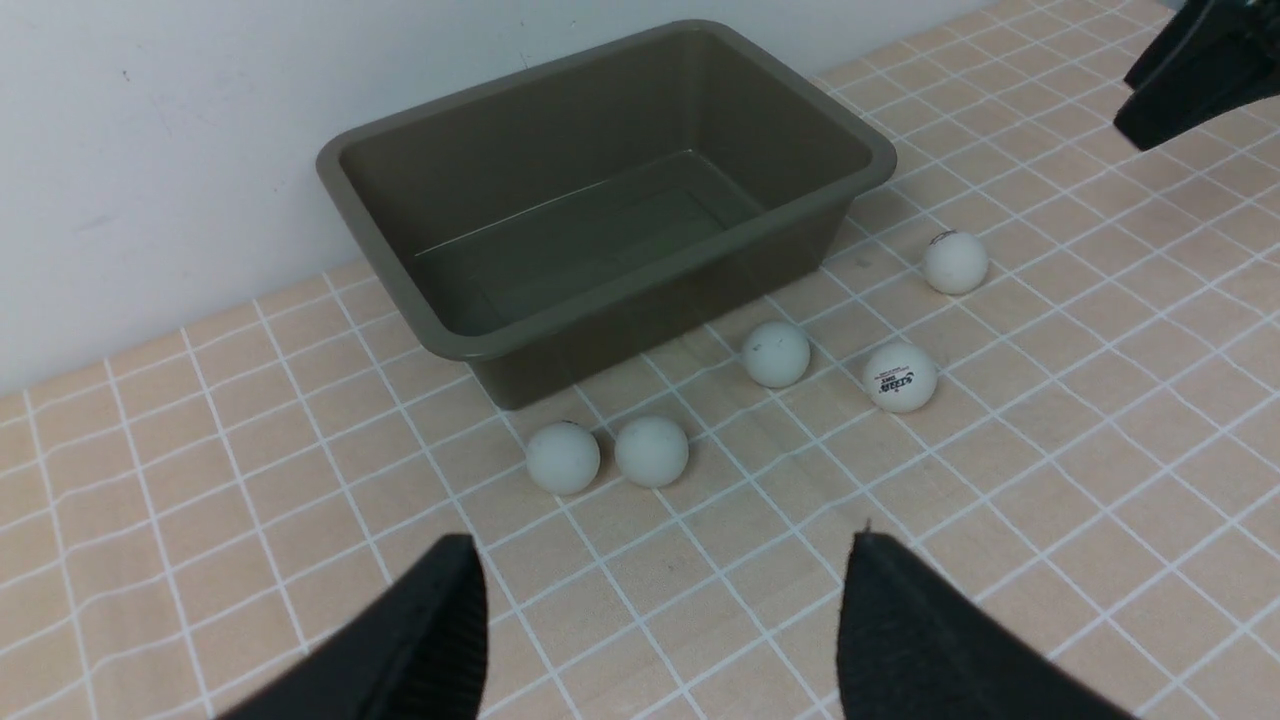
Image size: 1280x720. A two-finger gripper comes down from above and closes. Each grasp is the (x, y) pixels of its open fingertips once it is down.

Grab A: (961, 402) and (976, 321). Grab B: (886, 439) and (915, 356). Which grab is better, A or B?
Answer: B

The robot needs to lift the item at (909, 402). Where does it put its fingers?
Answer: [[840, 371], [953, 419]]

